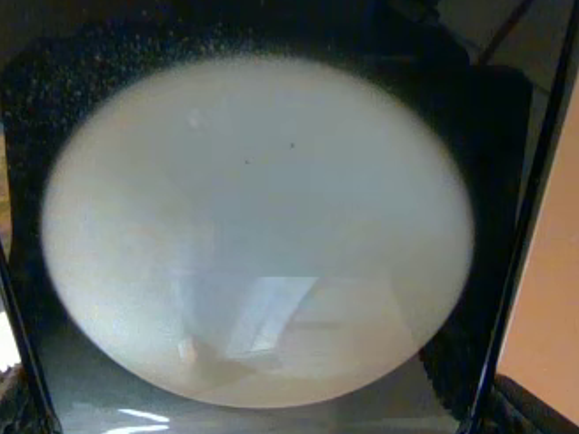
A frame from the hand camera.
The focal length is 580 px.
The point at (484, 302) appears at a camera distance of 3 in.
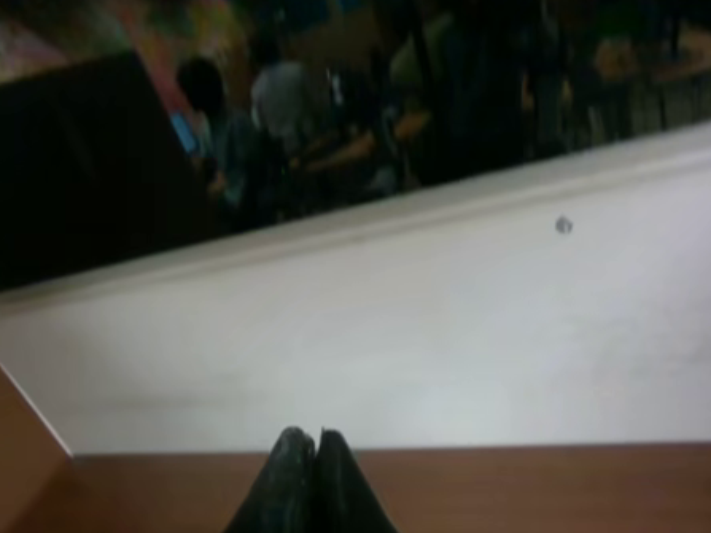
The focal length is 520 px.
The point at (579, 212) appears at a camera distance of 23 in.
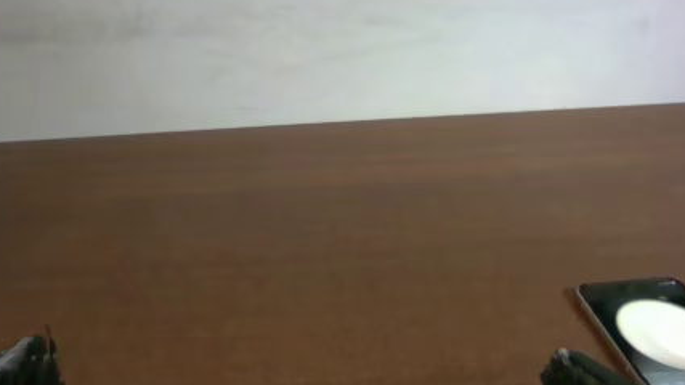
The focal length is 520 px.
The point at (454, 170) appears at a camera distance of 21 in.
